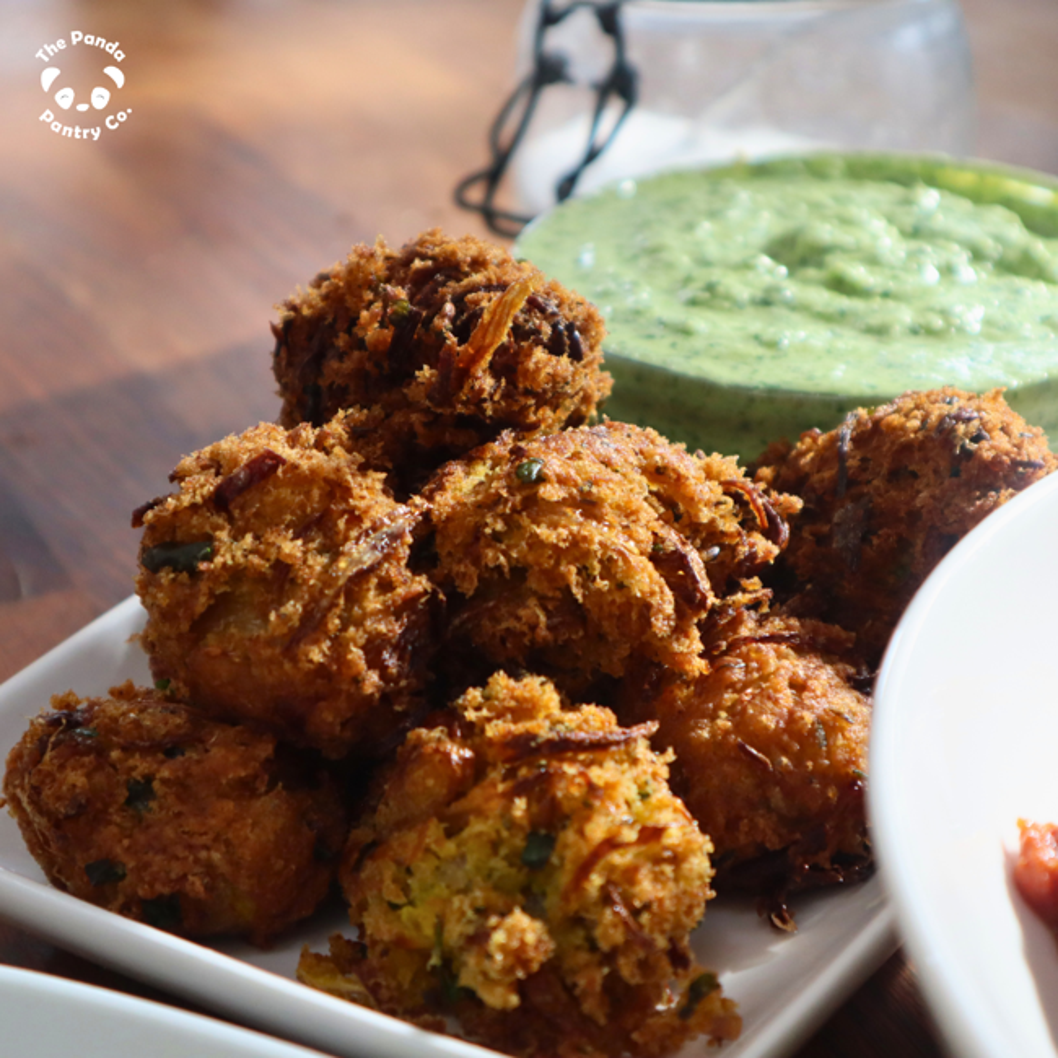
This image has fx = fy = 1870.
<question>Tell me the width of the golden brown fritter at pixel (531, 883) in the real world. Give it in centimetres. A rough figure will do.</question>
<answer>Roughly 4 centimetres</answer>
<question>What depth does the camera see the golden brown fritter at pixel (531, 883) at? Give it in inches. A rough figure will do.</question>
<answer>Roughly 9 inches</answer>
